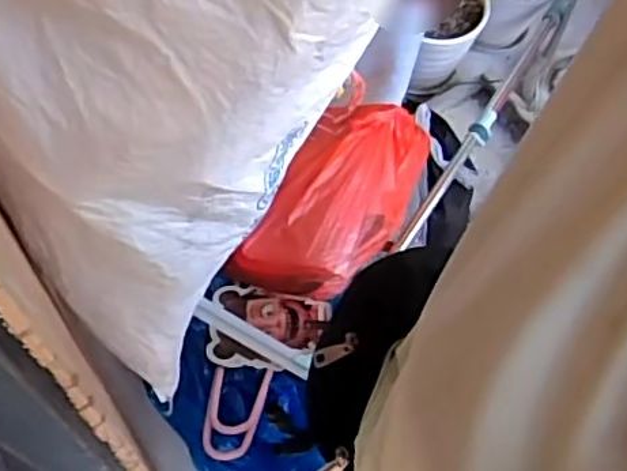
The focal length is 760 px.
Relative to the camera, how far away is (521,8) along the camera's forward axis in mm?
1677

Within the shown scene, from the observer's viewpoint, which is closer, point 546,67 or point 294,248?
point 294,248

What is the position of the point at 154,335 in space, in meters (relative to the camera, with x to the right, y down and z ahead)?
(-0.190, 0.119, 0.900)

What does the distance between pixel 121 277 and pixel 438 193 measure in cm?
70.7

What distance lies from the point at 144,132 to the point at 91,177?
76 mm

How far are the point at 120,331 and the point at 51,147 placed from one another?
360 millimetres

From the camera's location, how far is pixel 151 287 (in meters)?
0.80

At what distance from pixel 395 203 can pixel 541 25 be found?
66.1 centimetres

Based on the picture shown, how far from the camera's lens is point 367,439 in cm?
47.7

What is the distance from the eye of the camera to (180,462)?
1.30m

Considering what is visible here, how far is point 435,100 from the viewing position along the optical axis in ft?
5.61

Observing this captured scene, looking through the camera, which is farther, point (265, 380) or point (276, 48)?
point (265, 380)

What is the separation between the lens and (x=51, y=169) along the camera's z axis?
0.62m

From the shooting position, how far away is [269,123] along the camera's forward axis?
2.070 ft

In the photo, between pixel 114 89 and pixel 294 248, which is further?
pixel 294 248

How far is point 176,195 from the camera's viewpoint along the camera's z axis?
26.54 inches

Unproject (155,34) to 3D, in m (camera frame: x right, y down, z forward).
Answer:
(-0.105, -0.133, 0.501)

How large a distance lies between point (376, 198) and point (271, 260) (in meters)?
0.19

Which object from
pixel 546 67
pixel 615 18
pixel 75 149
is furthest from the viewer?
pixel 546 67

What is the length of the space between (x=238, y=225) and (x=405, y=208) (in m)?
0.50

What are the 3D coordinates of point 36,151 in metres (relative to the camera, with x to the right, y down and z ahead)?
(-0.226, -0.068, 0.609)

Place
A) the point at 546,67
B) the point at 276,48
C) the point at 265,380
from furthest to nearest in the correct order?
the point at 546,67
the point at 265,380
the point at 276,48

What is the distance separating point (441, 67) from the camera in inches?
64.30
